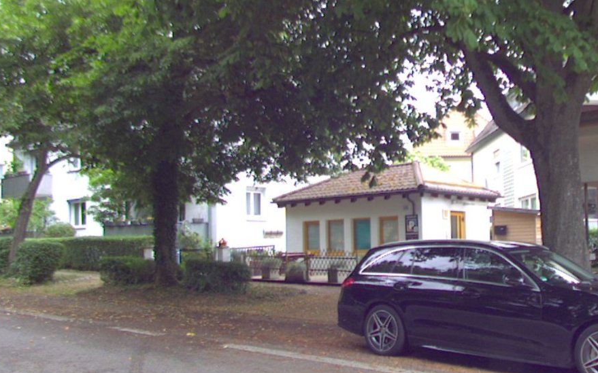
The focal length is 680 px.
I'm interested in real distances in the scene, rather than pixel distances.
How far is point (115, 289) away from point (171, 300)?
321 cm

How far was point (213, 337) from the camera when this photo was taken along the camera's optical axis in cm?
1034

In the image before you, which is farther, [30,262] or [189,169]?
[30,262]

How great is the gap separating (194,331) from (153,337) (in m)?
0.79

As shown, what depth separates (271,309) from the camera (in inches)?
569

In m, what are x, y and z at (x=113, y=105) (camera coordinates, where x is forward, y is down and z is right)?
(12.41, -1.35, -3.18)

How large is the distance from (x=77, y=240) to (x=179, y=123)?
21.8m

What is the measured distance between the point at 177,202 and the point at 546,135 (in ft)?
33.6

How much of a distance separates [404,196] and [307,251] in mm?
4905

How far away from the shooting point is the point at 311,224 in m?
24.2

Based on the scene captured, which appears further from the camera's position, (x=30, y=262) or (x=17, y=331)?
(x=30, y=262)

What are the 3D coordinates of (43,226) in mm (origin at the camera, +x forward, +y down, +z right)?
(35677, 1994, -12595)

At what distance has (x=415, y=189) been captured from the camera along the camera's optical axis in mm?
20471

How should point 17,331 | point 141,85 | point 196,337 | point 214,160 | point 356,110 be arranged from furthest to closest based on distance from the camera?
point 214,160 > point 356,110 > point 141,85 > point 17,331 > point 196,337

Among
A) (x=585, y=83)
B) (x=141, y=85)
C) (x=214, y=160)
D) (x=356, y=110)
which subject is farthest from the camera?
(x=214, y=160)

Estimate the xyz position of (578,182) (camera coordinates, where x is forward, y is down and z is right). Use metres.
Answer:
(9.60, -0.07, 4.12)

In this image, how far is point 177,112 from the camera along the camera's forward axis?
15.3m

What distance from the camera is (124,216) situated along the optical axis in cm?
3119

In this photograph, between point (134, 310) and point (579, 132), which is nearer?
point (579, 132)

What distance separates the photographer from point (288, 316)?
42.3ft

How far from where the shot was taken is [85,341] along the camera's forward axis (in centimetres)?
1018

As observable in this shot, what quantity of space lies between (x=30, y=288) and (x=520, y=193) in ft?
66.2

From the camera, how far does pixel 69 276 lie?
27.3 m
